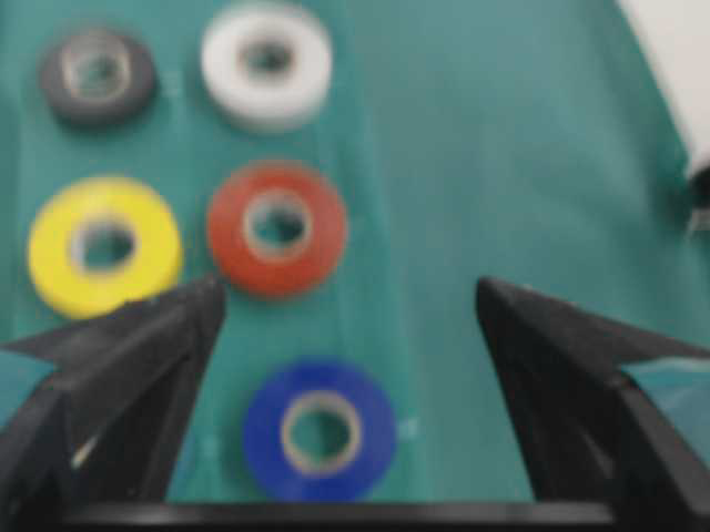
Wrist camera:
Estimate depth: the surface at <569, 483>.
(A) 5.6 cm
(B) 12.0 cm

(B)

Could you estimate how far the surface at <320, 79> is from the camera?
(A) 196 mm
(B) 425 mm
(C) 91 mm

(B)

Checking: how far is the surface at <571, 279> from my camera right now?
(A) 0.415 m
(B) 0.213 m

(A)

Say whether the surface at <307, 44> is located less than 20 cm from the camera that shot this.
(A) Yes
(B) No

(B)

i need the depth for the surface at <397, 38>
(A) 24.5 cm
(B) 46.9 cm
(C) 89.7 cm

(B)

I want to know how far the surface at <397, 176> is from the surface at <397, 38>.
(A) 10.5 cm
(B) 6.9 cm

(A)

